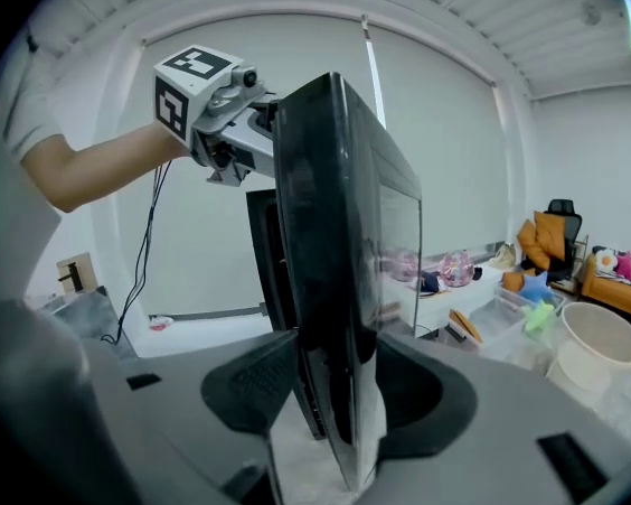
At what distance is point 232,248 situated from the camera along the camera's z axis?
93.7 cm

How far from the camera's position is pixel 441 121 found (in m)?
0.889

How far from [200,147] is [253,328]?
1.067m

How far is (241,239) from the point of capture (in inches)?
36.70

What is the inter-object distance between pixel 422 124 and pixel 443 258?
3.395 ft

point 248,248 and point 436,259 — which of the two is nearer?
point 248,248

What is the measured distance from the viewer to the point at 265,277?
0.369 metres

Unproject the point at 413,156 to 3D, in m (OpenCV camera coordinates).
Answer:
(0.650, -0.660, 0.933)

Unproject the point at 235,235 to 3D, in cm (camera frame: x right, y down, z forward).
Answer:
(-45.5, -9.3, 92.3)

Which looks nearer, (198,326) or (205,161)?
(205,161)

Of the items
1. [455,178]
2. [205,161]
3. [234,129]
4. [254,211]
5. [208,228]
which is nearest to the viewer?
[234,129]

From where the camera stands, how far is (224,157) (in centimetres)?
15.4

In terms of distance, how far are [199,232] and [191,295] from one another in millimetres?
423

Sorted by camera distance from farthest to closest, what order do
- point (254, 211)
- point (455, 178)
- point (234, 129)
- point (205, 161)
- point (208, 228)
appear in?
point (455, 178) > point (208, 228) > point (254, 211) > point (205, 161) > point (234, 129)

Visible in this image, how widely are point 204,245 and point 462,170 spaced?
1.955 metres

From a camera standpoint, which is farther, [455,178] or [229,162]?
[455,178]

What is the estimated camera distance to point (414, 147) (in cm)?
92.0

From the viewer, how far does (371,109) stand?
83.8 centimetres

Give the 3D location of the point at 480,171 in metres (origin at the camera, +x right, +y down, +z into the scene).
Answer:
(1.480, -0.745, 1.020)

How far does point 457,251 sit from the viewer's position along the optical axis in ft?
3.402

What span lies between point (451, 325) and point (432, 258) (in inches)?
22.82

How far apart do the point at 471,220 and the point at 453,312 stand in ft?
2.790

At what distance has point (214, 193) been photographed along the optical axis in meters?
0.847
